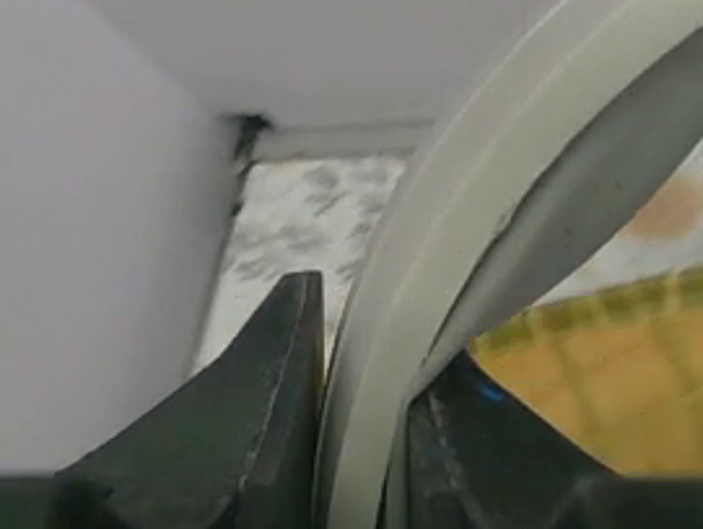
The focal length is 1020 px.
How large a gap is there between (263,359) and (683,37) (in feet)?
0.177

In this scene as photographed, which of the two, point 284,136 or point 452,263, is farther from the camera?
point 284,136

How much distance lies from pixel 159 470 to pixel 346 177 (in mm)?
492

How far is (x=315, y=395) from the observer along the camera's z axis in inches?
4.57

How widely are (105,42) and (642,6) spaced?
49.8cm

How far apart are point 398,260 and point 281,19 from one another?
443mm

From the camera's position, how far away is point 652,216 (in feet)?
1.553

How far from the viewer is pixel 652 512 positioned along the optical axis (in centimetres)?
3.4

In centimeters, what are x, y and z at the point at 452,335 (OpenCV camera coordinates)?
(1.0, 0.7, 10.6)

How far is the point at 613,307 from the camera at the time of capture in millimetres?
428

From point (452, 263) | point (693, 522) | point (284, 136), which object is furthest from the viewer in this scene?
point (284, 136)

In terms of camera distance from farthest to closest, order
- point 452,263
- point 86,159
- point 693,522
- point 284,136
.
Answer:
point 284,136, point 86,159, point 452,263, point 693,522

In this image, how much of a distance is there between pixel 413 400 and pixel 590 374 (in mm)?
348

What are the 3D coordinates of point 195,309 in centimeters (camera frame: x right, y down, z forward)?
(-9.1, 2.6, 60.4)

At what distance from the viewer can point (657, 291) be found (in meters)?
0.421

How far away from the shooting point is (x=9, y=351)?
49.4 cm

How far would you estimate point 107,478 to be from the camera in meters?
0.078

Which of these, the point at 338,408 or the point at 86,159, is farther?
the point at 86,159

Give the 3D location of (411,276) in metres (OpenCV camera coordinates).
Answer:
(0.006, 0.001, 0.102)

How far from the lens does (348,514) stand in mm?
107

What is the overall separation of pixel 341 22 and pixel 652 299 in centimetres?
21.3

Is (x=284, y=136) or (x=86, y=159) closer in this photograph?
(x=86, y=159)

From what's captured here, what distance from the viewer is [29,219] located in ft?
1.661
